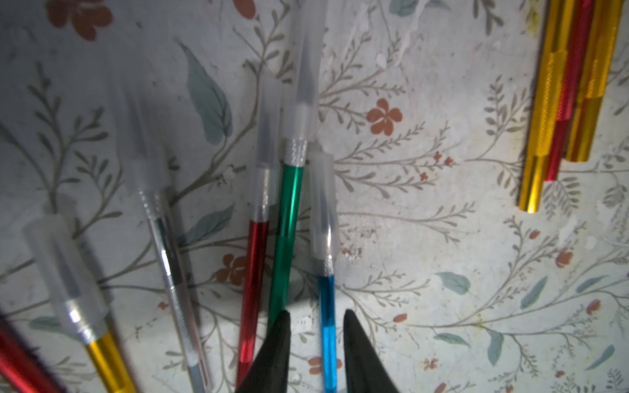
**Question:** please estimate depth for the green knife near [287, 231]
**Answer:** 3.4 inches

**Question:** dist the green knife near [287, 231] to the point at [566, 309]?
**Answer:** 7.5 inches

**Question:** What distance separates the blue knife near [328, 306] from the camera?
**Answer:** 3.9 inches

**Question:** nearer the camera? the point at [348, 324] or the point at [550, 226]
**Answer:** the point at [348, 324]

**Question:** Camera-wise, the point at [104, 98] or the point at [566, 309], which is closer?
**Answer:** the point at [104, 98]

